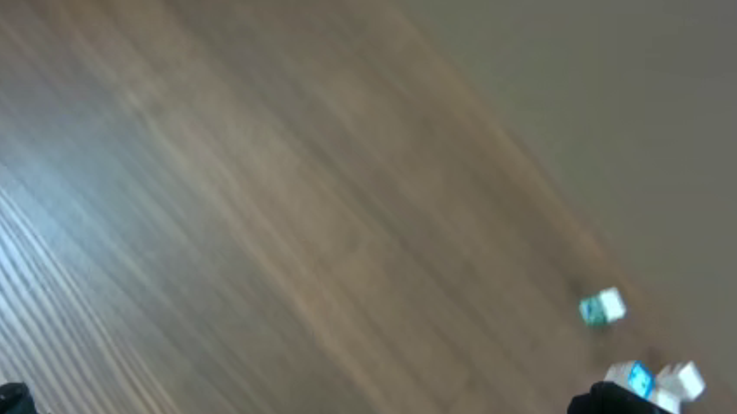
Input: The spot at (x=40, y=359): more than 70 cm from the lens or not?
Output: No
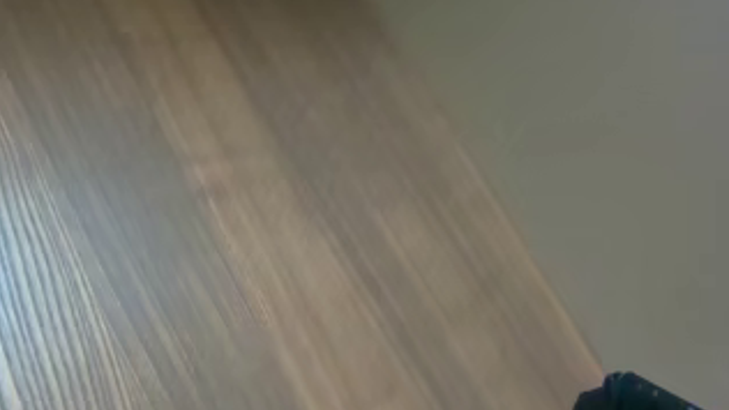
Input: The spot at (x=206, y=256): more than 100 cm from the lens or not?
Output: No
